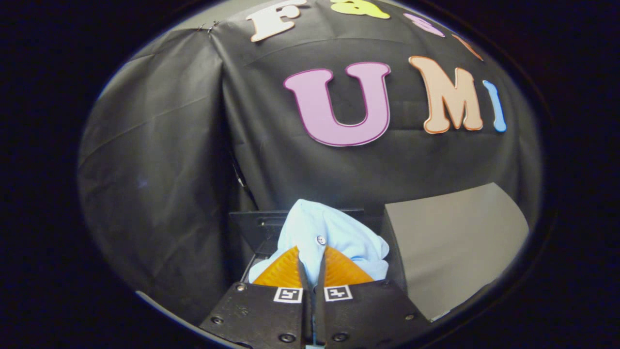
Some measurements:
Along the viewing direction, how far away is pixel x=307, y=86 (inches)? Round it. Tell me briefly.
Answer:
Pixel x=307, y=86 sits about 14 inches away.
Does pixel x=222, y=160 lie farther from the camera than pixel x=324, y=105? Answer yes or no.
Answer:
yes
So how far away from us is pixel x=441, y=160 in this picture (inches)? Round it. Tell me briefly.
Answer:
Around 15 inches.
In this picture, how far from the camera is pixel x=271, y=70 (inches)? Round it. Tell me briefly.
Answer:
I'd say 13 inches.
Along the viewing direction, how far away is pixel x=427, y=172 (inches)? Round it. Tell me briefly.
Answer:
It's roughly 17 inches from the lens.
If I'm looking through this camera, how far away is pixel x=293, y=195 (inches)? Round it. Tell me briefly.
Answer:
Somewhere near 22 inches.
